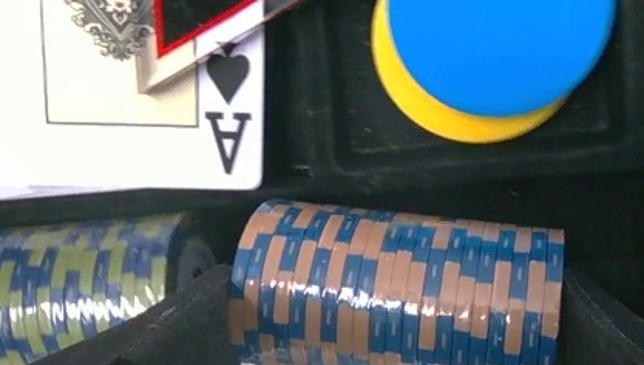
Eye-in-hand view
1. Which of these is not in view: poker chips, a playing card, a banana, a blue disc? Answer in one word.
Banana
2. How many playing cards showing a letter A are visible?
There is one playing card showing a letter A.
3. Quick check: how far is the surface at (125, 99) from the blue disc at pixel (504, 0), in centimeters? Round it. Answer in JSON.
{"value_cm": 9}
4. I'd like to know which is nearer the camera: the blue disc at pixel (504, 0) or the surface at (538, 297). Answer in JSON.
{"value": "surface at (538, 297)"}
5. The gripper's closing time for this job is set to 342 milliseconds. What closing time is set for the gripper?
The gripper's closing time is set to 342 milliseconds.
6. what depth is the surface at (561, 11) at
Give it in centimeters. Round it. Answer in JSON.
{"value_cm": 14}
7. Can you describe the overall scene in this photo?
A dark tray holds rows of striped poker chips lying on their edges, with an ace of spades card at the upper left. A blue disc rests on a yellow one at the upper right, and dark gripper parts show along the bottom edge.
